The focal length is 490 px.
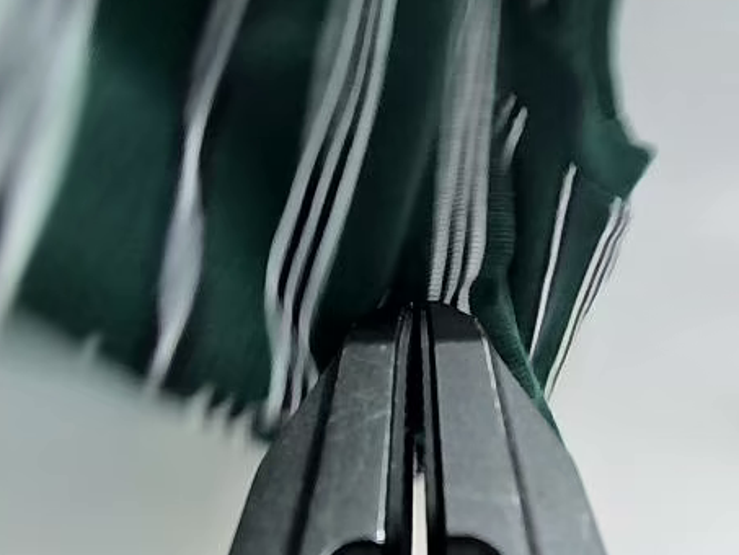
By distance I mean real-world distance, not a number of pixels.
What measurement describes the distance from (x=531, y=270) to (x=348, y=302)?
0.181 ft

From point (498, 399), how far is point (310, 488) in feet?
0.088

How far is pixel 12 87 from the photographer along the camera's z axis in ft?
0.313

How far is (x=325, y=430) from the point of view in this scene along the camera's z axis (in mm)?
65

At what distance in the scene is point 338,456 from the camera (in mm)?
62

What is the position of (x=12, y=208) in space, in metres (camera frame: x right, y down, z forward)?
(-0.063, -0.012, 0.095)

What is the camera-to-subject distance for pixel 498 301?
4.42 inches

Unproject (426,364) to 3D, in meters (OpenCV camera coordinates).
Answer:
(0.008, 0.013, 0.072)

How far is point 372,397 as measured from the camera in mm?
69

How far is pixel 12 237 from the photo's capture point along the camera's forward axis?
95 mm

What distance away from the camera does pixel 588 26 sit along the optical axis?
141mm

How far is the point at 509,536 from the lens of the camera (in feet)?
0.177

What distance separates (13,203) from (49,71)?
25 mm

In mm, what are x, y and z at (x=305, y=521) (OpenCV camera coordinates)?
(-7, 28, 58)

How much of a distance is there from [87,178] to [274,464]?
6.6 centimetres

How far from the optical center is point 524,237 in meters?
0.123
